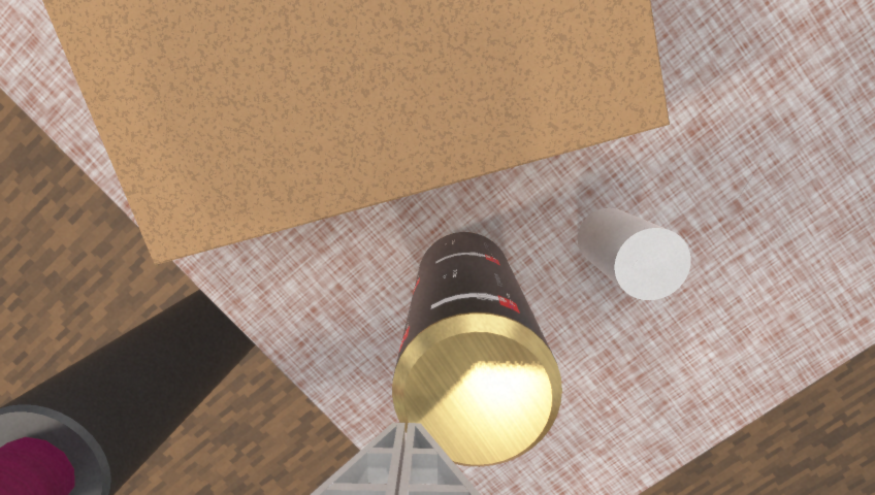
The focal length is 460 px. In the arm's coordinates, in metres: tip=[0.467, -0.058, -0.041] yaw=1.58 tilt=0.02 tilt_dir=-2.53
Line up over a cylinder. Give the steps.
Cylinder: pixel (635, 253)
Spot straight below the gripper: (408, 420)
Error right in the image ~ 0.094 m
Error up in the image ~ 0.036 m
Image right, in the arm's axes = (cos(yaw), sin(yaw)) = (cos(1.58), sin(1.58)) = (-0.009, 1.000)
Image up, in the arm's axes = (-sin(yaw), cos(yaw)) = (-1.000, -0.009)
Move = error right * image right + error up * image up = 0.094 * (-0.009, 1.000) + 0.036 * (-1.000, -0.009) = (-0.037, 0.094) m
New position = tip + move = (0.467, -0.058) + (-0.037, 0.094) = (0.430, 0.036) m
Distance to move = sqrt((-0.037)**2 + 0.094**2) = 0.101 m
Lined up before the move (within 0.02 m)? 0.101 >= 0.02, so no
